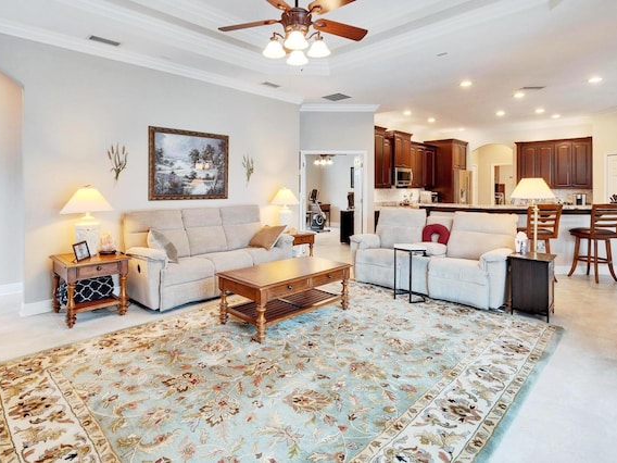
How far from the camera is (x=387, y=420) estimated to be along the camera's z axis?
215cm

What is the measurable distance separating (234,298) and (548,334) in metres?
3.30

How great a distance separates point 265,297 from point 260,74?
3415 millimetres

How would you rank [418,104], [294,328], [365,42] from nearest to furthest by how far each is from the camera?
[294,328] → [365,42] → [418,104]

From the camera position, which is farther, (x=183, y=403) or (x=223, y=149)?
(x=223, y=149)

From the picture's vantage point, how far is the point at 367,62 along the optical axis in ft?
15.7

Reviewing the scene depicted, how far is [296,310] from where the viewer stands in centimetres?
364

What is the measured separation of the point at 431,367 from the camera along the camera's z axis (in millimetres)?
2768

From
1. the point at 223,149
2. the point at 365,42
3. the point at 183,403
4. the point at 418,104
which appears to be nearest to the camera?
the point at 183,403

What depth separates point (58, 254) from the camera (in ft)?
13.8

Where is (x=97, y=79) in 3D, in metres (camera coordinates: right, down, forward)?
(-2.37, -1.70, 4.42)

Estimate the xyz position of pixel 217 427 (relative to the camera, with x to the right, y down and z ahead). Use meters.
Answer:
(-0.49, 1.06, 2.10)

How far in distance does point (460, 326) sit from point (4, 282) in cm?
542

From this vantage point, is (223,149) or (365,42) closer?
(365,42)

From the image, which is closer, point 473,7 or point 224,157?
point 473,7

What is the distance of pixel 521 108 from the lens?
7411 millimetres

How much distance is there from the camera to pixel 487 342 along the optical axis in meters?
3.20

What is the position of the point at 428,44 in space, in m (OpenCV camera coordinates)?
(1.29, -2.02, 4.13)

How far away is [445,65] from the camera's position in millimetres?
4807

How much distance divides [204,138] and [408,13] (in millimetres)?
3019

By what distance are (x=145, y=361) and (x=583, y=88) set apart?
282 inches

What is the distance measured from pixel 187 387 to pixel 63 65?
3697 mm

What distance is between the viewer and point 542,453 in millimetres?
1852
